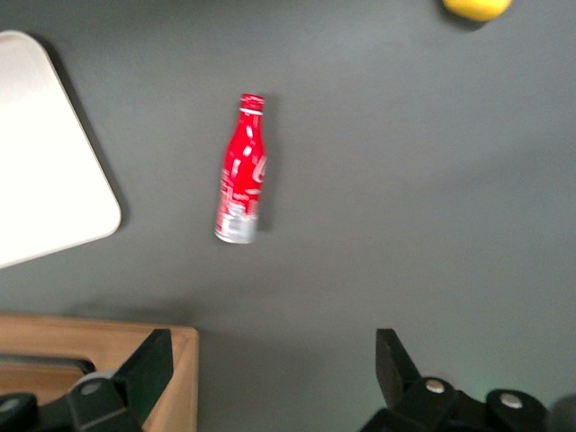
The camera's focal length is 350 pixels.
> At what distance from the camera does point (0,133) appear?
17 inches.
> Depth reading at point (366,41)?
17 inches.
> Which is farther out, point (55,17) or point (535,411)?
Point (55,17).
> Which is the more faraway one, point (170,371) or point (405,60)?
Point (405,60).
> Distance from point (349,372) to point (0,133)?
24 inches.
> So how far away from us is point (349,372) in this picture?
23 inches.
